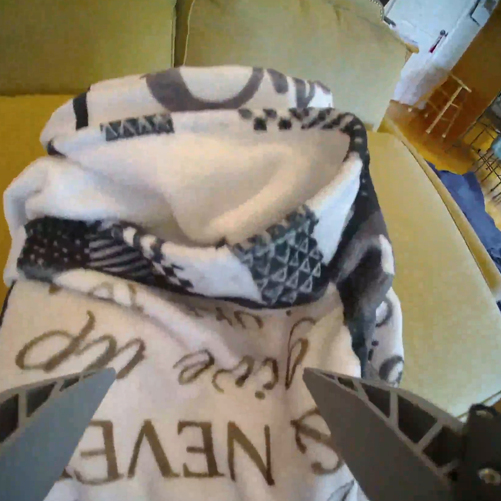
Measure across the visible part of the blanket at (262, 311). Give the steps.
Physical size ≈ 31.4 cm
Opposite edges: (4, 270), (402, 334)
Apparent size = √((402 − 4)² + (334 − 270)²) = 403 px
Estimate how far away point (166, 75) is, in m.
0.19
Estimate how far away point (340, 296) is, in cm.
19.9
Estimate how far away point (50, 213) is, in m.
0.21
